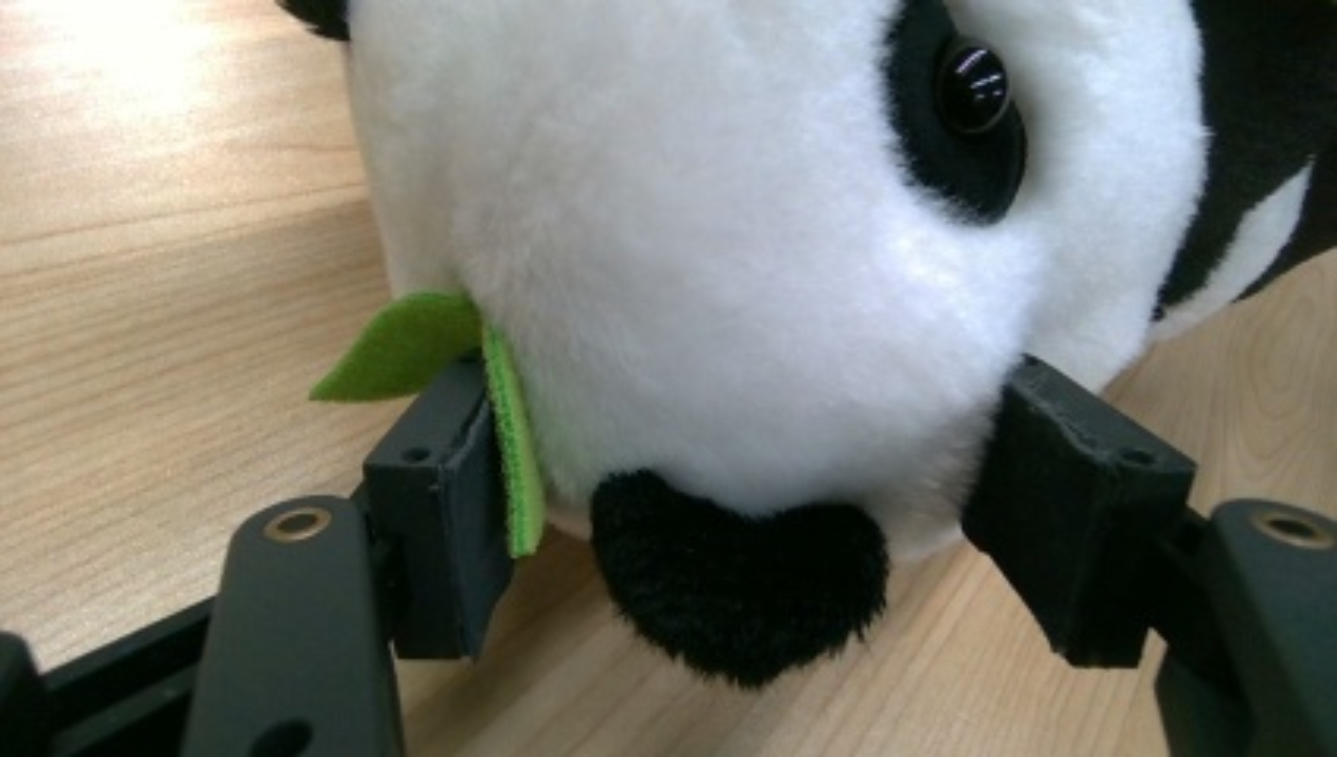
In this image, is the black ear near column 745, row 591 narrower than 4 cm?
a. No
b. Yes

b. Yes

